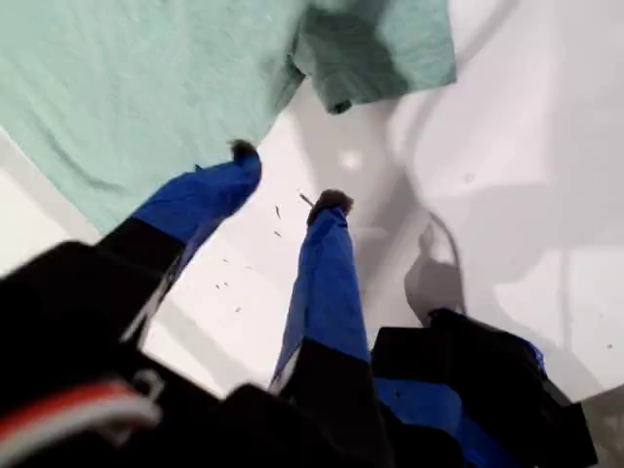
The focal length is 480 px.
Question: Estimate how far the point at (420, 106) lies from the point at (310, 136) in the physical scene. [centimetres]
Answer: Roughly 6.5 centimetres.

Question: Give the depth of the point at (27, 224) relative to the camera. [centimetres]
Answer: Roughly 39.7 centimetres.

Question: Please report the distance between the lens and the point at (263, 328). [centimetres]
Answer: Roughly 36.2 centimetres.

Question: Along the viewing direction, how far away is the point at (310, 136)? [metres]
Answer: Roughly 0.284 metres.

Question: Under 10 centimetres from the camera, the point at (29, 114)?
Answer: Nope.

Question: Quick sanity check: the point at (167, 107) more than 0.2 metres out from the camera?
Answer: Yep.

